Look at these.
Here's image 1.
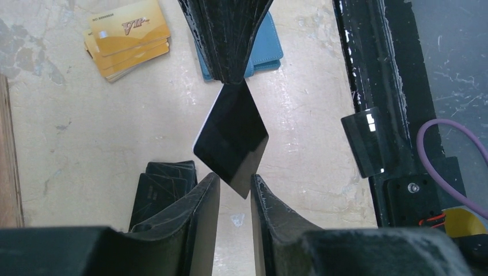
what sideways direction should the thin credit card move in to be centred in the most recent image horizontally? right
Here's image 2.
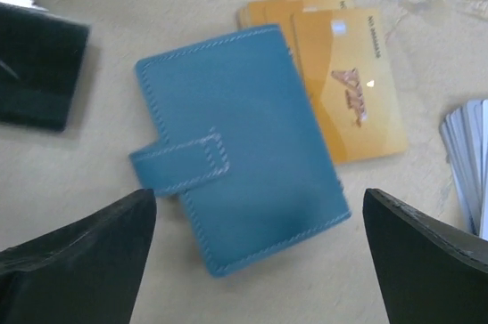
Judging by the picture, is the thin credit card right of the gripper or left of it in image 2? right
